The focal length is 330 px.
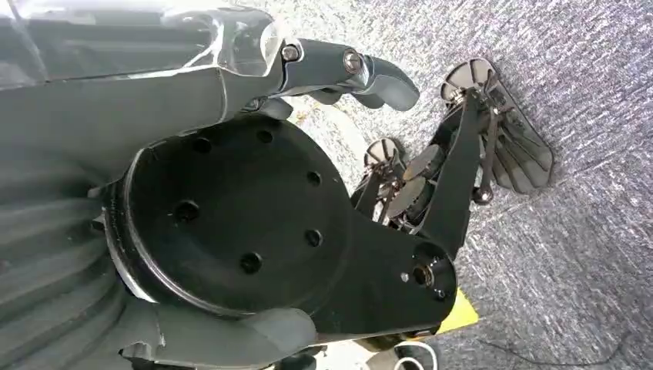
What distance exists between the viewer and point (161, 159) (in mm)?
137

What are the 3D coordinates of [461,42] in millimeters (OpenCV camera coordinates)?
(238, -263, 600)

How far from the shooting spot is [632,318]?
51.7cm

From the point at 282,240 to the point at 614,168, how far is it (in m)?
0.55

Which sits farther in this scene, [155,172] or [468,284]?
[468,284]

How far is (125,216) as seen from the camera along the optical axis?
12.4 centimetres

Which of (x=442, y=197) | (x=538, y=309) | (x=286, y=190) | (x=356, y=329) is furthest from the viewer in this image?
(x=538, y=309)

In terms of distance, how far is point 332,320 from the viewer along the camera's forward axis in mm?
194

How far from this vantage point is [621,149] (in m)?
0.47

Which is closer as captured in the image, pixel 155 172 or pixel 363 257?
pixel 155 172

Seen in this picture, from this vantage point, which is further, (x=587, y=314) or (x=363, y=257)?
(x=587, y=314)

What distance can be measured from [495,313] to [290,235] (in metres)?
0.68

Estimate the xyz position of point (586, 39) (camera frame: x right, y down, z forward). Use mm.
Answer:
(366, -211, 468)

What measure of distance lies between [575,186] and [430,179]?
1.049ft

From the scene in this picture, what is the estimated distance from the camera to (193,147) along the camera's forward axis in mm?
148

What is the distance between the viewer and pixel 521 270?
2.019ft

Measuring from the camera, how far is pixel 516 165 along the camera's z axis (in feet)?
1.82

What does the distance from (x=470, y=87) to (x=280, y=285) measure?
54.7cm

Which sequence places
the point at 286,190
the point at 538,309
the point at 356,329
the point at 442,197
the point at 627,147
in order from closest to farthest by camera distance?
1. the point at 286,190
2. the point at 356,329
3. the point at 442,197
4. the point at 627,147
5. the point at 538,309

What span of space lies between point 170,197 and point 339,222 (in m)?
0.08

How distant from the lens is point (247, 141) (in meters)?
0.16

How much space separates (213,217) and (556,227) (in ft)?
1.97

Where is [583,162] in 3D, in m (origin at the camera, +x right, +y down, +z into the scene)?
(0.390, -0.038, 0.505)
